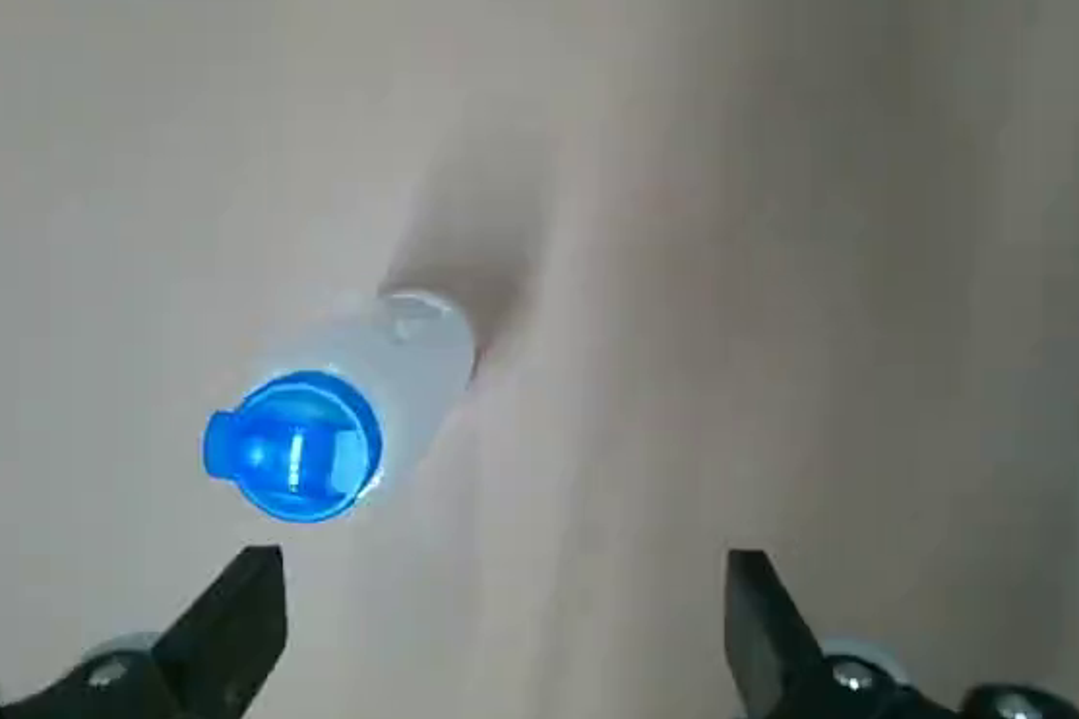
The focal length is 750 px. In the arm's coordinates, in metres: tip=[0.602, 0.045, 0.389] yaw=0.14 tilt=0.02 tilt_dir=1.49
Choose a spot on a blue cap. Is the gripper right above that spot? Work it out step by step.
Blue cap: at (289, 444)
Going straight down, the gripper lands at: (544, 330)
Error right in the image ≈ -0.095 m
Error up in the image ≈ -0.015 m
Image right, in the arm's axes = (cos(yaw), sin(yaw)) = (cos(0.14), sin(0.14)) = (0.990, 0.140)
Image up, in the arm's axes = (-sin(yaw), cos(yaw)) = (-0.140, 0.990)
Move = error right · image right + error up · image up = -0.095 · (0.990, 0.140) + (-0.015) · (-0.140, 0.990) = (-0.092, -0.028) m
Goal = tip + move = (0.602, 0.045) + (-0.092, -0.028) = (0.510, 0.017) m
Distance to move = √((-0.092)² + (-0.028)²) = 0.096 m
Lined up (within 0.02 m)? 0.096 ≥ 0.02, so no
